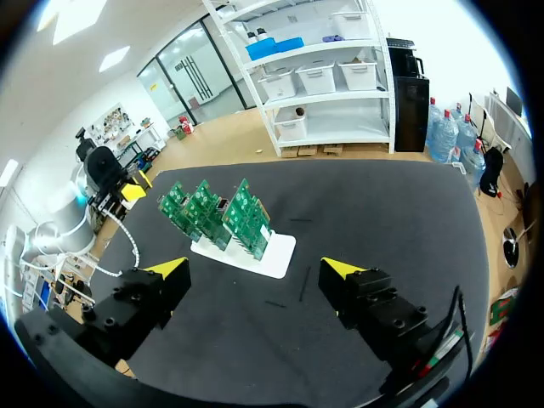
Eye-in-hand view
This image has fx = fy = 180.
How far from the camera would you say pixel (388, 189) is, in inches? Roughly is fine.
11 in
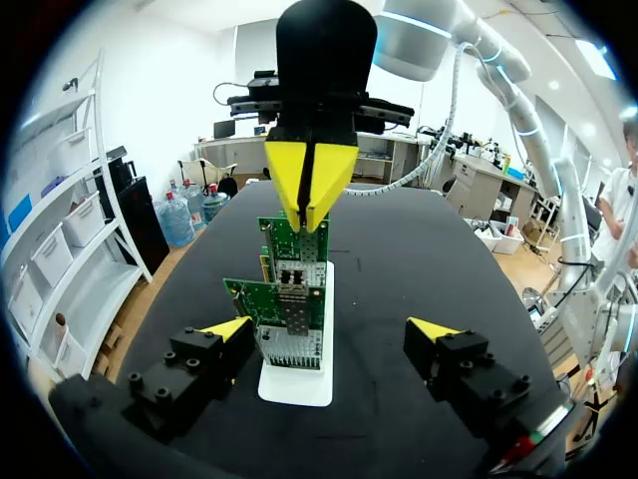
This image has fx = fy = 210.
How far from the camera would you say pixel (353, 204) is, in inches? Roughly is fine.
22 in
